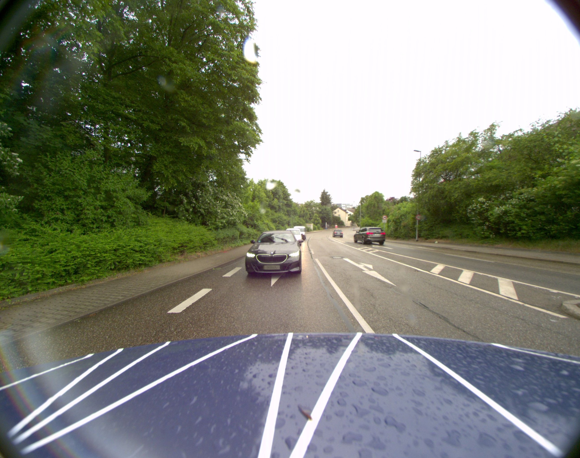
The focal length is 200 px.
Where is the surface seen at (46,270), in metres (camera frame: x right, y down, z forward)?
(-5.53, 0.89, 4.61)

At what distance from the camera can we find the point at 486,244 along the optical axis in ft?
50.1

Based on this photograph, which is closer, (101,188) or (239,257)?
(101,188)

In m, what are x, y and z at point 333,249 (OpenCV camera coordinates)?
(3.24, 1.41, 15.41)

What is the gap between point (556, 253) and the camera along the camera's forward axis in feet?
36.4

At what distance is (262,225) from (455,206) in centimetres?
2011

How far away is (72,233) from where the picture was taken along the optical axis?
5.74m

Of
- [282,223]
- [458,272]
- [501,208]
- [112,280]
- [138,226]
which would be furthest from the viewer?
[282,223]

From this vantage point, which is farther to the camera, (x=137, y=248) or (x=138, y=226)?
(x=138, y=226)

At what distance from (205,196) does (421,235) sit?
910 inches

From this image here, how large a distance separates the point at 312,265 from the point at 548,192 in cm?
1437

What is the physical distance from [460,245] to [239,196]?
21.0 metres

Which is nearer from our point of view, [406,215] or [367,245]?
[367,245]

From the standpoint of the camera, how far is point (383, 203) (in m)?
47.4

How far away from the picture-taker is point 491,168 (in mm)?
15334

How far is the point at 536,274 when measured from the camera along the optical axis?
7267 mm

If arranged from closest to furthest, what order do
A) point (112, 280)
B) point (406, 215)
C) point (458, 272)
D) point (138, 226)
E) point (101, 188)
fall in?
point (112, 280) < point (101, 188) < point (458, 272) < point (138, 226) < point (406, 215)

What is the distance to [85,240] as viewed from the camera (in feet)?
19.3

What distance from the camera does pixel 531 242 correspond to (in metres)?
12.8

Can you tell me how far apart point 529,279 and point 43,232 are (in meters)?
14.3

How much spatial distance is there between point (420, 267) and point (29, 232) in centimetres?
1235

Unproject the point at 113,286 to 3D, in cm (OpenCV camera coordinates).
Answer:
(-502, 156, 576)

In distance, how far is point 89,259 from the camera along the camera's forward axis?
5.33 m
